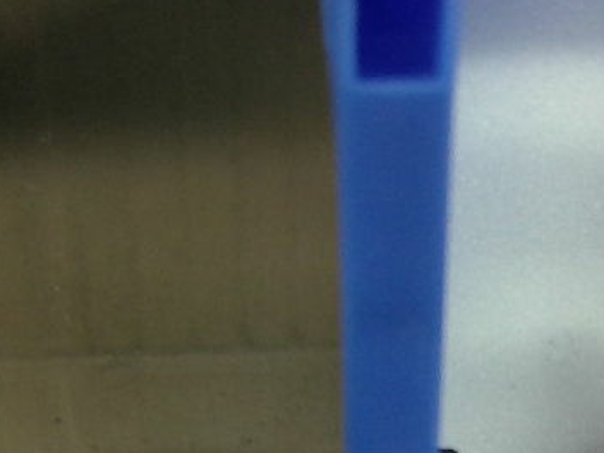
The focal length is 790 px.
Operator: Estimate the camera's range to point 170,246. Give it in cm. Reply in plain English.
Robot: Point 170,246 sits about 29.7 cm away.
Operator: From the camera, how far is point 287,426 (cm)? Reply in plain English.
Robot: 32.6 cm, roughly.
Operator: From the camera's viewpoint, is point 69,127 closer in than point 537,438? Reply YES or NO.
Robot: YES
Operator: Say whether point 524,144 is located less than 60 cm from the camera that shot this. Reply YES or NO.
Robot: YES
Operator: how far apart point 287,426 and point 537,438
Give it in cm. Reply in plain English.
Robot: That's roughly 10.5 cm.
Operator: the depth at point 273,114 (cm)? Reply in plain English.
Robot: Around 28.2 cm.
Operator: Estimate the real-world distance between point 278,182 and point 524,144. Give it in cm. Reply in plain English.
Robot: Looks like 9.0 cm.
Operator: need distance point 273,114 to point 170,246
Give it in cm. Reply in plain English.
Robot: It comes to 6.3 cm.
